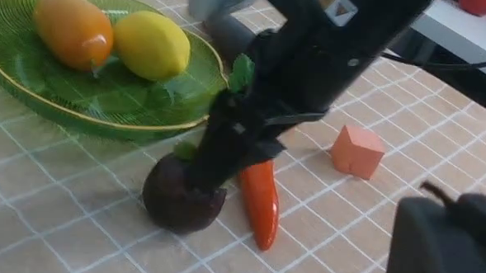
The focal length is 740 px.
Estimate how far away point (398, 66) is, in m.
1.068
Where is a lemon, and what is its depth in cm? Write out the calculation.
Pixel: (152, 44)
Edge pixels: (113, 46), (191, 46)
Span in pixels = 191 − 113 = 78 px
Physical span ≈ 7.5 cm
Distance from the camera = focal length × physical span ÷ span in pixels = 740 × 7.5 ÷ 78 = 71.2 cm
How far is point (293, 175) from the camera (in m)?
0.737
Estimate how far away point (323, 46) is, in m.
0.442
